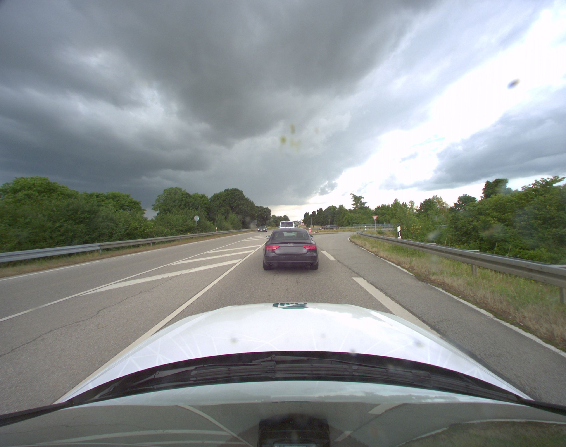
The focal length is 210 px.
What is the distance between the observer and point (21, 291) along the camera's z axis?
5.10 m

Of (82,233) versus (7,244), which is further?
(82,233)

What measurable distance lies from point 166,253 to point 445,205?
76319 millimetres

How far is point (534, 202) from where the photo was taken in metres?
12.2

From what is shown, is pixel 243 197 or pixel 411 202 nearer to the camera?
pixel 243 197

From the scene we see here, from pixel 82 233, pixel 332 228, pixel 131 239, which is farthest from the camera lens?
pixel 332 228

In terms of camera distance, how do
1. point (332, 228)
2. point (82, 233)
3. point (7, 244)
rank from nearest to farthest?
point (7, 244) → point (82, 233) → point (332, 228)

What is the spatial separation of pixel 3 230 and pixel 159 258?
5.80m

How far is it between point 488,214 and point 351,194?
152 feet

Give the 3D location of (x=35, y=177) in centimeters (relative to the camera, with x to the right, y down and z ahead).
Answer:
(-3406, -593, 2872)

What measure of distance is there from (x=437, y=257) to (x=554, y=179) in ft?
40.6

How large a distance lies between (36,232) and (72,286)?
7.39 metres

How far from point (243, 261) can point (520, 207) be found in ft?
57.4

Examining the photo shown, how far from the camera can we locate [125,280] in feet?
20.0

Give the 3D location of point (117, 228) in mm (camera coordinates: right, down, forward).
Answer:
(-11174, 389, 13988)

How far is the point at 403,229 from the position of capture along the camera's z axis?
24323mm

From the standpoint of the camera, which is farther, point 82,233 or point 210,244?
point 210,244

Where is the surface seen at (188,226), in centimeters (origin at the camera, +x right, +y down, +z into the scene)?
(-1055, 48, 2263)

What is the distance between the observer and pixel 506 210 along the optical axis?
13.6m

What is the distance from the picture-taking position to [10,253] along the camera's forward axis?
8836 millimetres

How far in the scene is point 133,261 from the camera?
9.32 meters

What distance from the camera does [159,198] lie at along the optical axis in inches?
2509

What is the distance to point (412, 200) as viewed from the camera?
7302 cm
